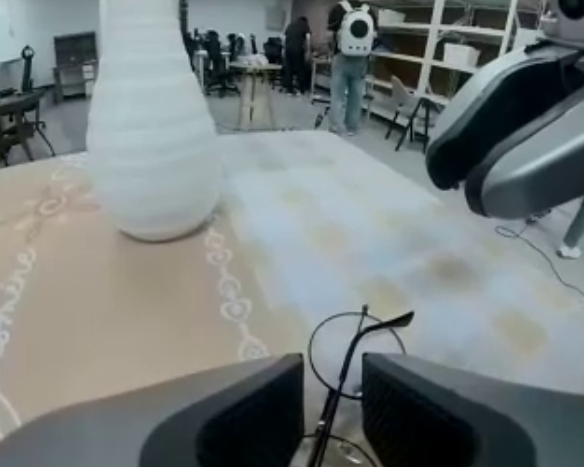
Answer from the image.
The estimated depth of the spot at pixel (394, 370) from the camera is 82 millimetres.
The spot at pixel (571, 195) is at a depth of 70 millimetres.
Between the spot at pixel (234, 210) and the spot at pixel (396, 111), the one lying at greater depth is the spot at pixel (396, 111).
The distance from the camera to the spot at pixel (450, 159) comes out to 113 millimetres.
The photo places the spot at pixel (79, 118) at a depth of 3490 millimetres.
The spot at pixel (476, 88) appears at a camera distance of 117 millimetres.
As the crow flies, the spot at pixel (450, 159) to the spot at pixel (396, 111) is 3753 millimetres.
